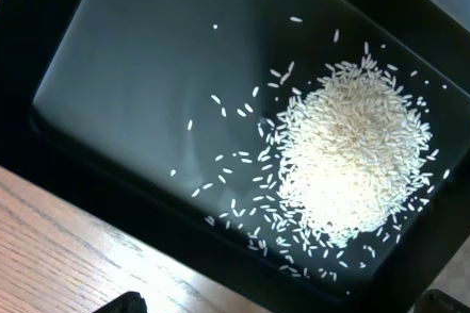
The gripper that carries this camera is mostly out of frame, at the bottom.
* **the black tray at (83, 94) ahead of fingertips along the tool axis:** 138 millimetres
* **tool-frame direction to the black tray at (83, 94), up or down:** Up
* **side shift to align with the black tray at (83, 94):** Left by 117 millimetres
